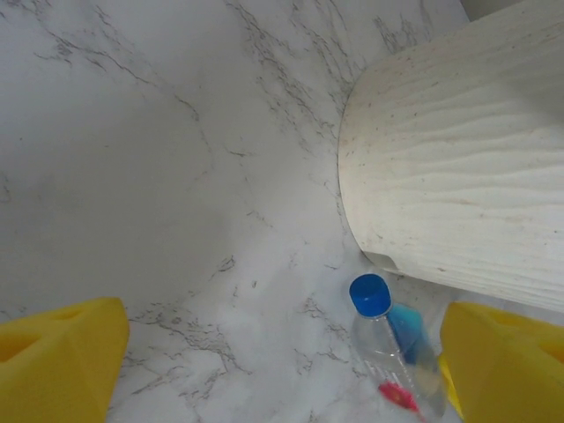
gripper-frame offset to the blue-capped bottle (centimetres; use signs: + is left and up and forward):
(-8, -13, +10)
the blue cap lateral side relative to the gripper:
right
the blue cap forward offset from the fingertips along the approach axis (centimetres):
14
